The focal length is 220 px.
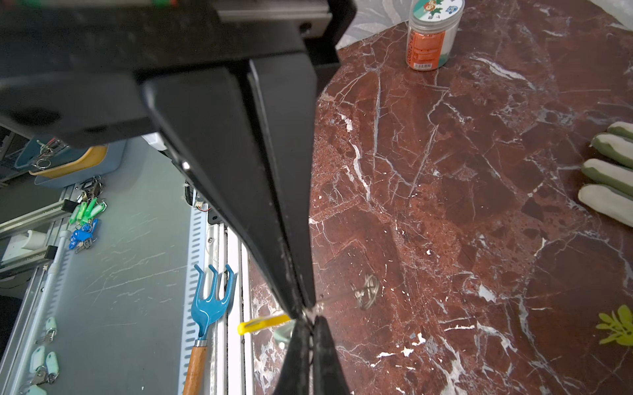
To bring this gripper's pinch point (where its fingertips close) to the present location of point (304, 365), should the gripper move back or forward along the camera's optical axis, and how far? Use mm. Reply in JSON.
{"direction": "back", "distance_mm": 28}

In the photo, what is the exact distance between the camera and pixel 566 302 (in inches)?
10.38

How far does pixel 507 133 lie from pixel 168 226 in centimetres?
65.0

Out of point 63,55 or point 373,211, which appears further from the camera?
point 373,211

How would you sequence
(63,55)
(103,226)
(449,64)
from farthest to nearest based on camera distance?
1. (103,226)
2. (449,64)
3. (63,55)

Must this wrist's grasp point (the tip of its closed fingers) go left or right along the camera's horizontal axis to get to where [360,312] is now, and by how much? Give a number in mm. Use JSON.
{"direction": "right", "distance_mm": 76}

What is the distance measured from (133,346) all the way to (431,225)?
545mm

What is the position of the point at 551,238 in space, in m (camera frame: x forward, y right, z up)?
(0.290, 0.317, -0.048)

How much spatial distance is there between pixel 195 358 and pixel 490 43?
731mm

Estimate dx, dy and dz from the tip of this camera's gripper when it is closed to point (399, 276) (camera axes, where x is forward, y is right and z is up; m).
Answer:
(0.229, 0.134, -0.055)

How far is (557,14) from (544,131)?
0.251 m

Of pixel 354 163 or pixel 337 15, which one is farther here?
pixel 354 163

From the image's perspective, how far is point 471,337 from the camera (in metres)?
0.276

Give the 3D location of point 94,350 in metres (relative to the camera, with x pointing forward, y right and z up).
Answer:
(0.419, -0.402, -0.267)

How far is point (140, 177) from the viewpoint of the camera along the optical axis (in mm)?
573

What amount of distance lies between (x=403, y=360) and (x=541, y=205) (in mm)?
273

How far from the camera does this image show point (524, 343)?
0.261m

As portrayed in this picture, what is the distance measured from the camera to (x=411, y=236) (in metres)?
0.339

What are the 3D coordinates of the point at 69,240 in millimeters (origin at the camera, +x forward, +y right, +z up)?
(558, -599, -96)

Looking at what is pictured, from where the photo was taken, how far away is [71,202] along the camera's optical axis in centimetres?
59.4

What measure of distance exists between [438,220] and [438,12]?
12.98 inches

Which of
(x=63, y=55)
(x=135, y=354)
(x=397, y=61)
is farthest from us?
(x=397, y=61)

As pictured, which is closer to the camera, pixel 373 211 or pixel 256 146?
pixel 256 146

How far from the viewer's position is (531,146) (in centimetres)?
33.9

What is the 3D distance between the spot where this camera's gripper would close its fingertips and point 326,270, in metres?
0.269

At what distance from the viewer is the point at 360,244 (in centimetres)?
35.6

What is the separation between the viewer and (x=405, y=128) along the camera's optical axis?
411 millimetres
